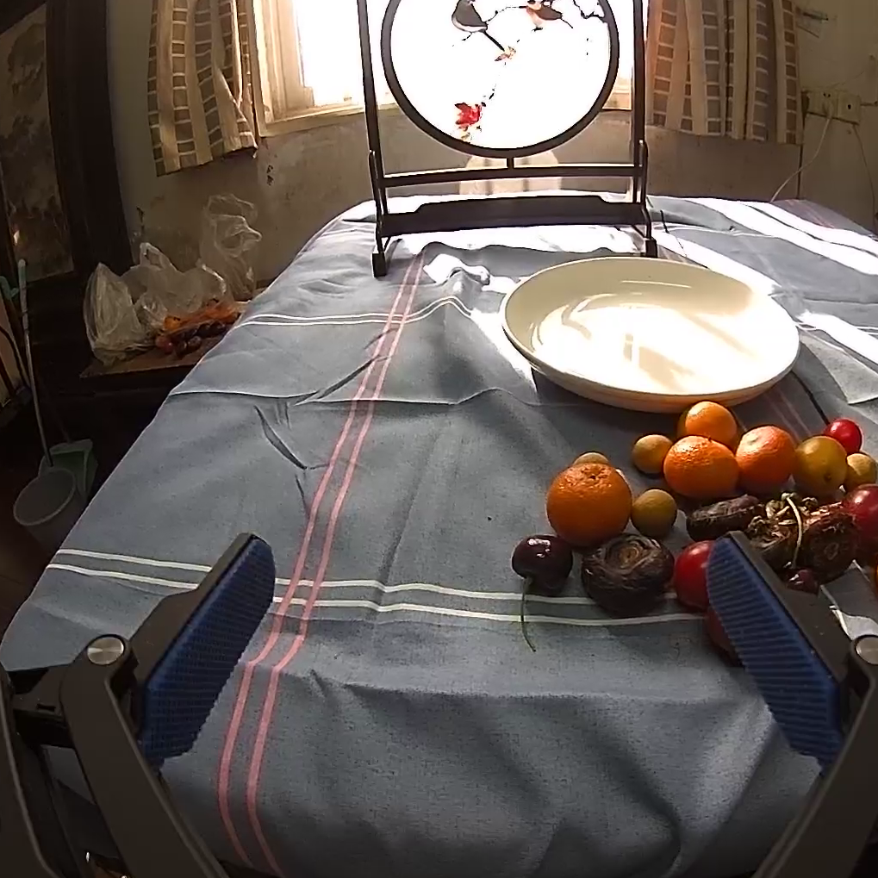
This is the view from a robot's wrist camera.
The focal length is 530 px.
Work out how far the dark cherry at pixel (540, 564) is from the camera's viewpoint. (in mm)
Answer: 246 mm
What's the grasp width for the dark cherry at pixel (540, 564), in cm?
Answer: 3.0 cm
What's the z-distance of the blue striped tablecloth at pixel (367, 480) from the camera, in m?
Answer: 0.325 m
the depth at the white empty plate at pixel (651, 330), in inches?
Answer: 18.1 in
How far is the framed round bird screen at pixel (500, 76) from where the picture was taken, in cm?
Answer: 57.5 cm
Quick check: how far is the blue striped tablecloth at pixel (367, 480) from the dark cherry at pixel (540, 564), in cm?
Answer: 13.2 cm
